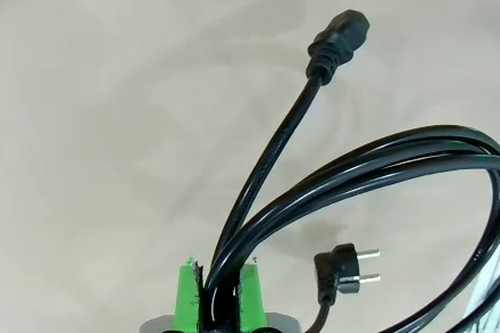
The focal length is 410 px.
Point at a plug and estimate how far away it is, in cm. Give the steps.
Pixel: (336, 266)
Edge pixels: (345, 243), (351, 292)
Apparent size = sqrt((351 - 345)^2 + (292 - 243)^2) = 49 px
Real size: about 3.6 cm
Distance from the camera = focal length * real size / apparent size = 410 * 3.6 / 49 = 30.1 cm
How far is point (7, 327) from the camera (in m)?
0.329
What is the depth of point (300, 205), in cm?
13.8
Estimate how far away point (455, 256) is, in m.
0.316
